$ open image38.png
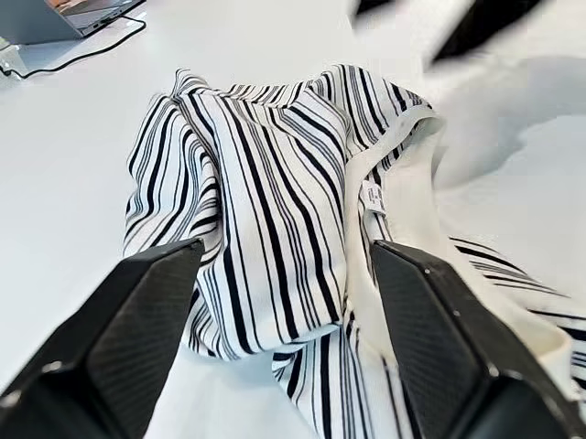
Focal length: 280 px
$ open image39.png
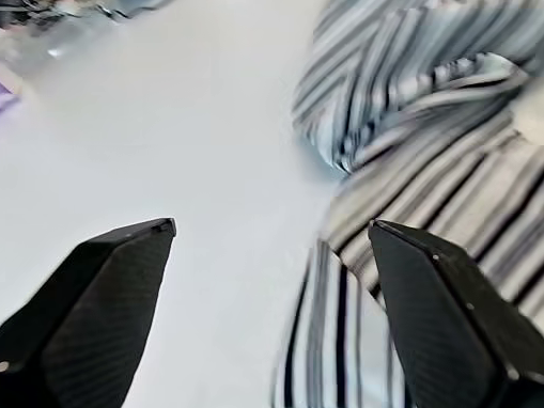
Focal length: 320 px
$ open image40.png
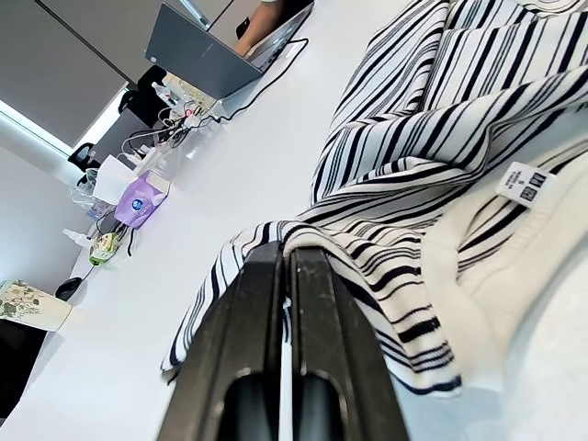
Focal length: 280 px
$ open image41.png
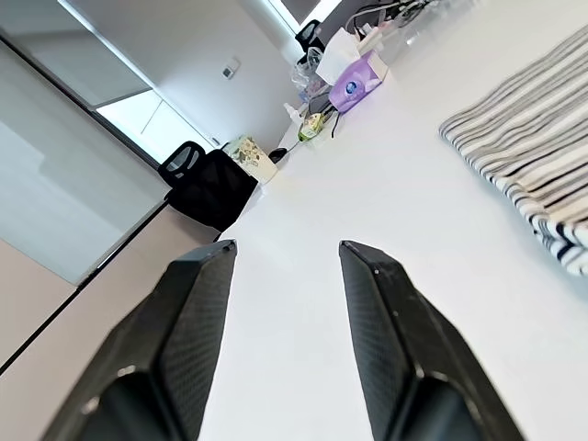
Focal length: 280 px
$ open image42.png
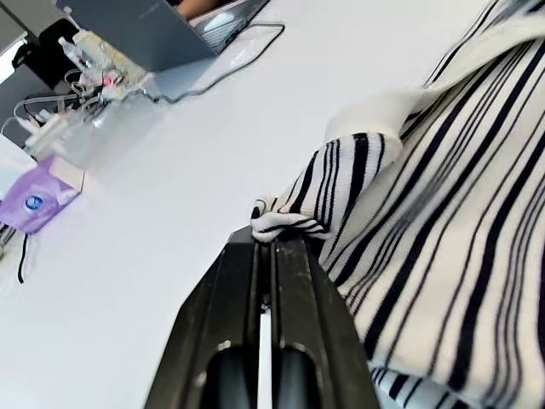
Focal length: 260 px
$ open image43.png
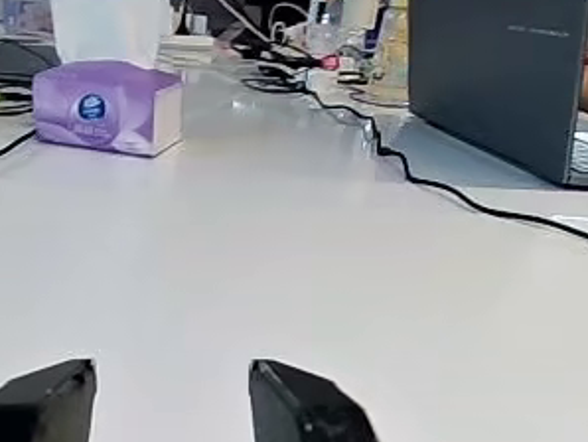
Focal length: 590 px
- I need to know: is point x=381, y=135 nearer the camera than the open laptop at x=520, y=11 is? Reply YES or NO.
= NO.
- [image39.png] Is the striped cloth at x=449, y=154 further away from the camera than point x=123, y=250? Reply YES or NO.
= YES.
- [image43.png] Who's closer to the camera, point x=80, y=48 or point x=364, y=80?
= point x=80, y=48
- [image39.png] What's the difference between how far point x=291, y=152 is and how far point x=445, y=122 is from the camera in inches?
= 2.0
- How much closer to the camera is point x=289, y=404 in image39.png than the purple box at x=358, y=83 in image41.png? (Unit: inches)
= 20.9
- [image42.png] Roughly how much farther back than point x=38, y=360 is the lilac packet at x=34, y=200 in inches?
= 6.6
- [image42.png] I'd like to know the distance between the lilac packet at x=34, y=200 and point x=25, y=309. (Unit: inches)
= 7.7
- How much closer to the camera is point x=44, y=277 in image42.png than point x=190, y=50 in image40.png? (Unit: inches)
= 12.3
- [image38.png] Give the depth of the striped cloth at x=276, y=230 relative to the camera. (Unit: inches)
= 5.6
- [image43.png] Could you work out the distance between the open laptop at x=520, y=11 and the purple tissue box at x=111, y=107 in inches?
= 15.9
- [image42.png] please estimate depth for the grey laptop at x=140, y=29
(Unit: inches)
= 21.5
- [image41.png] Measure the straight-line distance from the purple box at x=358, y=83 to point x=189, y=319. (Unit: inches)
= 28.7
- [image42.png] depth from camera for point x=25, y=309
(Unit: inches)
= 14.7
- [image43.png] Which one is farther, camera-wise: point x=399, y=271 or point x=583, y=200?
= point x=583, y=200
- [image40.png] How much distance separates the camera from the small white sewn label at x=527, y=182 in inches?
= 4.9
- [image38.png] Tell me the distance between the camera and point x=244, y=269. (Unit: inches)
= 5.3
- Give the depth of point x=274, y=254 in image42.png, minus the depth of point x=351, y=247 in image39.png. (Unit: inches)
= -3.3
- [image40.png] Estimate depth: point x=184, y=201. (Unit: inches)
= 21.8
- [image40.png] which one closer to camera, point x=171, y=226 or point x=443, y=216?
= point x=443, y=216
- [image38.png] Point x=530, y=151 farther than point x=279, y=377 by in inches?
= 2.1
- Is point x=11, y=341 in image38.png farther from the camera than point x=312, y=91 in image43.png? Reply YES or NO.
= NO.
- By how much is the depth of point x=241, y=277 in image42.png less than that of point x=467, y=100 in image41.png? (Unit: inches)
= 10.1
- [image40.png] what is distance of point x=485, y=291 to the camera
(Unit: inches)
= 4.8
